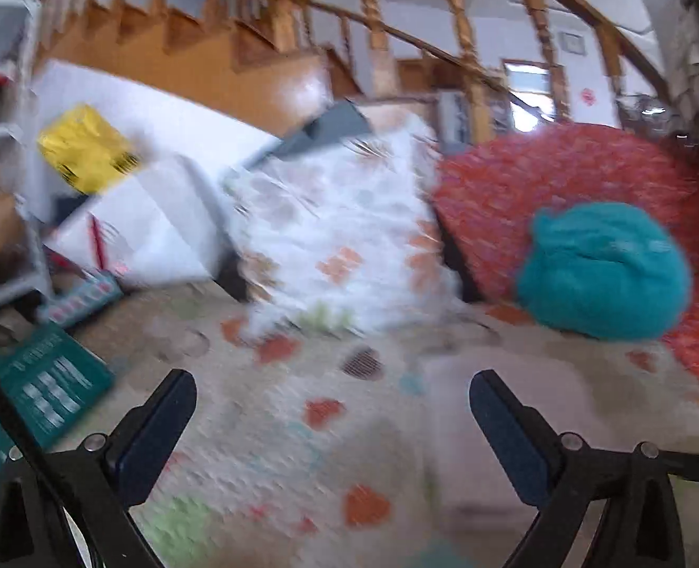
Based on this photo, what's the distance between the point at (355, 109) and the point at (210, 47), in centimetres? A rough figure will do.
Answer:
50 centimetres.
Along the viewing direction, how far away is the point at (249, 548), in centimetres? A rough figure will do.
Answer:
24 centimetres.
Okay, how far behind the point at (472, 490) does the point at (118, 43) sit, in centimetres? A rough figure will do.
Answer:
45 centimetres.
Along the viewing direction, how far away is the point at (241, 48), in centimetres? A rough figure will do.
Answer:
72 centimetres.
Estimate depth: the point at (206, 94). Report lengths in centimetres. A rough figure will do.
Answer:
76 centimetres.
